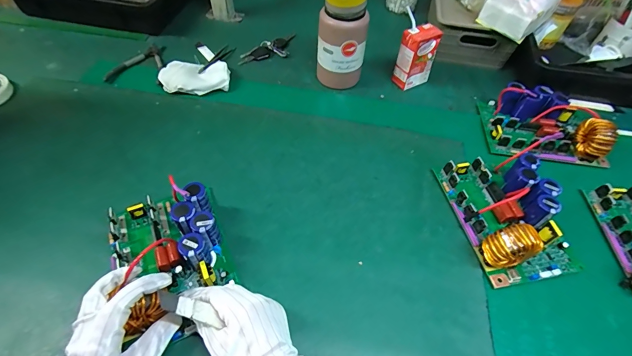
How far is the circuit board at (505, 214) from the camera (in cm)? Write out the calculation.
Edges: (478, 157), (507, 287)
True size ≈ 18.7 cm
Size in pixels = √((507 − 478)² + (287 − 157)²) = 133 px
Focal length ≈ 340 px
Distance from the camera = focal length × true size / size in pixels = 340 × 18.7 / 133 = 47.8 cm
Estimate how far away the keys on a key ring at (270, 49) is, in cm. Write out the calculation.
Edges: (238, 64), (295, 34)
True size ≈ 14.1 cm
Size in pixels = √((295 − 238)² + (64 − 34)²) = 64 px
Distance from the camera = focal length × true size / size in pixels = 340 × 14.1 / 64 = 74.9 cm
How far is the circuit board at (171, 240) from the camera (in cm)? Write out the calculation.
Edges: (108, 233), (221, 234)
True size ≈ 13.6 cm
Size in pixels = √((221 − 108)² + (234 − 233)²) = 113 px
Distance from the camera = focal length × true size / size in pixels = 340 × 13.6 / 113 = 40.9 cm
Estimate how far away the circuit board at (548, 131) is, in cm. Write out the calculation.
Edges: (482, 127), (615, 125)
True size ≈ 23.0 cm
Size in pixels = √((615 − 482)² + (127 − 125)²) = 133 px
Distance from the camera = focal length × true size / size in pixels = 340 × 23.0 / 133 = 58.8 cm
